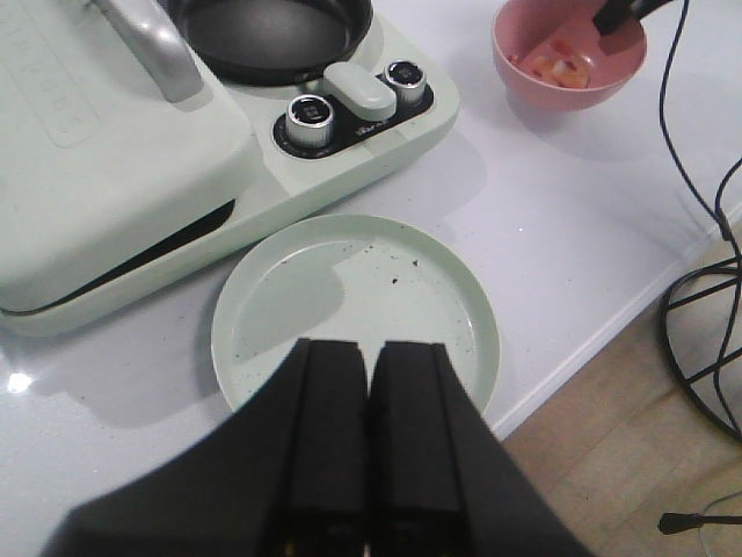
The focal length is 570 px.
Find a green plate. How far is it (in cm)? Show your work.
Pixel: (369, 281)
Endpoints: (216, 311), (492, 313)
Span in pixels = sqrt((492 - 216)**2 + (313 - 311)**2) = 276 px
Real span ~ 18.4 cm
Depth = focal length * real span / span in pixels = 570 * 18.4 / 276 = 38.0 cm
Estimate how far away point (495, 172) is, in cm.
49.2
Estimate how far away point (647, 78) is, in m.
0.592
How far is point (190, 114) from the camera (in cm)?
32.1
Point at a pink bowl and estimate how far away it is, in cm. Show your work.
Pixel: (526, 23)
Endpoints: (494, 55), (644, 55)
Span in pixels = 644 - 494 = 150 px
Real span ~ 12.8 cm
Depth = focal length * real span / span in pixels = 570 * 12.8 / 150 = 48.6 cm
